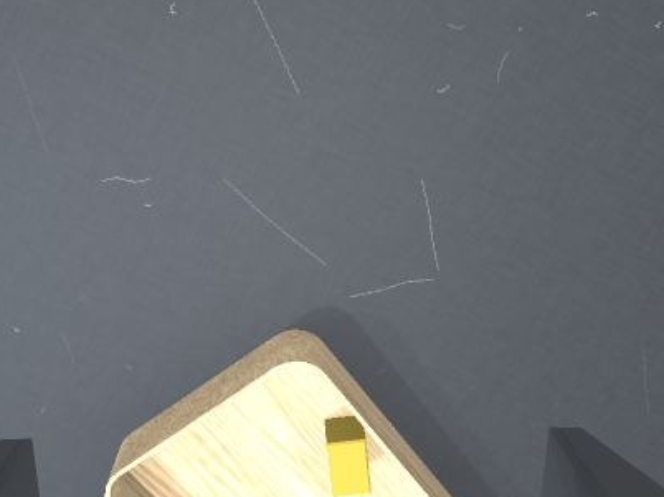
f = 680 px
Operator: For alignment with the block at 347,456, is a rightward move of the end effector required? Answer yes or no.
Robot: Yes
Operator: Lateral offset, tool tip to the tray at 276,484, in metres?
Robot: Left by 0.011 metres
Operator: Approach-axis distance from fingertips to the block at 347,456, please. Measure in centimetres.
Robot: 19.7 centimetres
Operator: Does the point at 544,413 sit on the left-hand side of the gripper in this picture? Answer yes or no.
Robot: No
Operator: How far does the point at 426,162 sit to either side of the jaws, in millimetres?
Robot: Right by 67 millimetres
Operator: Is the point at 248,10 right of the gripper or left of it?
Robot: Left
